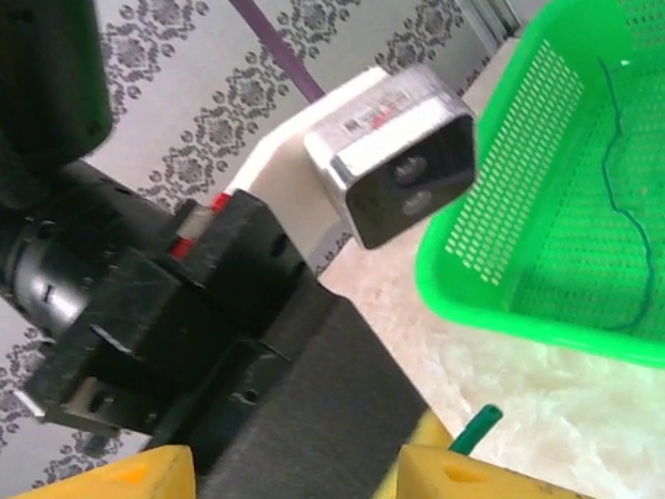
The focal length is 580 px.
how far apart the spot at pixel (296, 155) and the spot at pixel (419, 76)
(Unit: millimeters)
40mm
How far is the spot at pixel (353, 149) from me, looking through this camera in millimeters?
156mm
Checking: how far is the spot at pixel (474, 92) from the spot at pixel (664, 222) in millimeters?
341mm
Need depth of the spot at pixel (616, 368) from the camera. (Unit: millimeters)
442mm
distance camera the spot at pixel (13, 101)
(Unit: millimeters)
144mm
What's the depth of the spot at pixel (664, 222) in this frame in millimeters?
477mm
Tell me the distance between the spot at pixel (13, 101) and the spot at pixel (616, 368). (Unit: millimeters)
438mm
